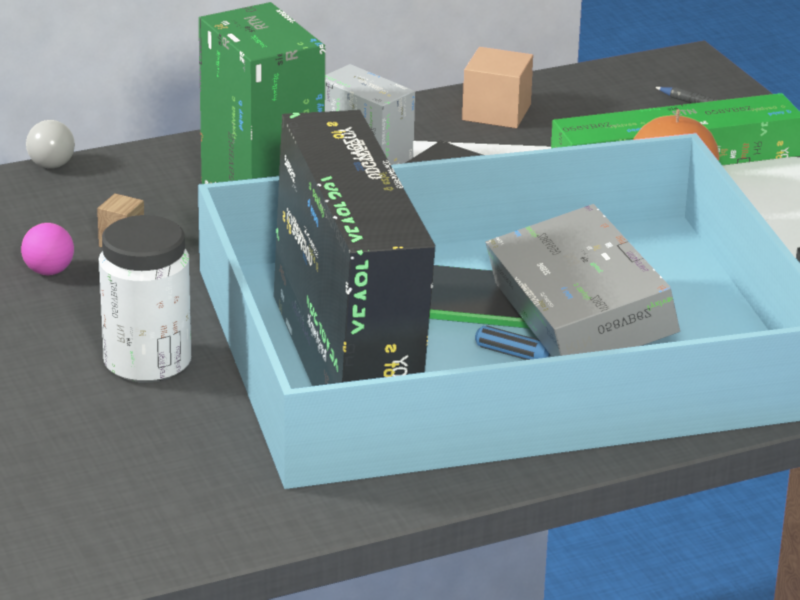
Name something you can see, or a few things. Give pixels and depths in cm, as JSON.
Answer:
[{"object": "box", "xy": [253, 88], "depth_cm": 190.4}]

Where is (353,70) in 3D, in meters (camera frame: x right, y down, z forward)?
(-0.038, -0.188, 2.060)

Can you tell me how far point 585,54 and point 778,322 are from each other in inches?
102.54

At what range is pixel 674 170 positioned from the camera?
2.00 metres

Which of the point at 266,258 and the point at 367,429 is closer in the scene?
the point at 367,429

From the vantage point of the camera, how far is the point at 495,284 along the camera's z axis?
1.91 meters

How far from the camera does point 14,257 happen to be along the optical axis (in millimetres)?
1952

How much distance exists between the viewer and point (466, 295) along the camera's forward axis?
6.206 feet

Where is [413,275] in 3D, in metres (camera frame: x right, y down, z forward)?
(0.009, -0.016, 1.669)

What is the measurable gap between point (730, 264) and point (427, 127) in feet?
1.13

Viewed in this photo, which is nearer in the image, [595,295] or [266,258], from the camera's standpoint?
[595,295]

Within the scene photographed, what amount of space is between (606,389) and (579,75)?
600 mm

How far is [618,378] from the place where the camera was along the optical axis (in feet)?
5.62

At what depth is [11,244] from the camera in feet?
6.46

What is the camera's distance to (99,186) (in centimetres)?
205.5

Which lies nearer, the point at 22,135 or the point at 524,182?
the point at 524,182

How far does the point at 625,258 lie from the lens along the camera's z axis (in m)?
1.81

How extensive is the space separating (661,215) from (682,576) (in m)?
1.18
